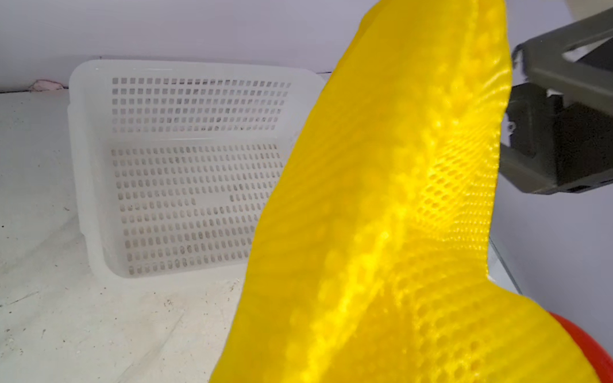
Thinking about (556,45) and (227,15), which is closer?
(556,45)

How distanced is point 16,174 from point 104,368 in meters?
0.249

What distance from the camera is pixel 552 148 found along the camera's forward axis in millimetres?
279

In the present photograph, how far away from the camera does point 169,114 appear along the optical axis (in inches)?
20.16

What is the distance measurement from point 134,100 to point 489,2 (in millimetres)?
474

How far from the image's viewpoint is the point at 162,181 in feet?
1.657

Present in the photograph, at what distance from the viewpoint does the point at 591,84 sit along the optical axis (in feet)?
0.675

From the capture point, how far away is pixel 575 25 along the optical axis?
21.7cm

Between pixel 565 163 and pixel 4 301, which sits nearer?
pixel 565 163

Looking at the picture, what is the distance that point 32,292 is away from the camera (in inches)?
14.57

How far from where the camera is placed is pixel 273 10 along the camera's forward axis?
58.9cm

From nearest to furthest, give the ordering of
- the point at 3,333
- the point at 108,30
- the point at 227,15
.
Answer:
the point at 3,333
the point at 108,30
the point at 227,15

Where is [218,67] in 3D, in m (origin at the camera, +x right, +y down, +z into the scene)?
(-0.118, -0.149, 0.504)

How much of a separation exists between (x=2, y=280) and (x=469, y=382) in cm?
46.1

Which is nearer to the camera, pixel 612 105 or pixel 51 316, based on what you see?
pixel 612 105

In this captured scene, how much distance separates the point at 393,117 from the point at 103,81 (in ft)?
1.506

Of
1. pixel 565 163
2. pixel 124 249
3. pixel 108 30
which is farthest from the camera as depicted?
pixel 108 30

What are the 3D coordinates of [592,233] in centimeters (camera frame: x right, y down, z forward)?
(42.7, 6.7, 70.5)

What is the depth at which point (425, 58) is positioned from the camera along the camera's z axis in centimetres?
7.0

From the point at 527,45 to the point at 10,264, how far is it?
0.477 metres

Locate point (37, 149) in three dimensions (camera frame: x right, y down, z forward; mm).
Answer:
(-346, -53, 445)

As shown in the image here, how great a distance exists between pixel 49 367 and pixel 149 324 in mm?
112

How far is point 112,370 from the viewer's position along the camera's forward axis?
1.231ft
